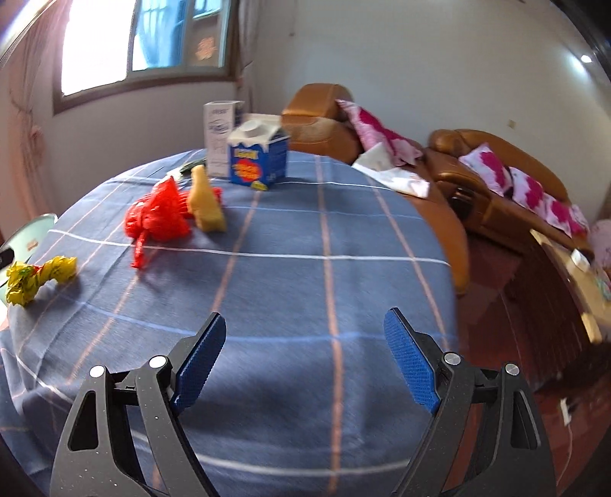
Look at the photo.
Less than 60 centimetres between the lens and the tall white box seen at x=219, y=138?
Yep
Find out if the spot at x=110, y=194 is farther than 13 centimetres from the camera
Yep
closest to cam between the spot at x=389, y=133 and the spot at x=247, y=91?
The spot at x=389, y=133
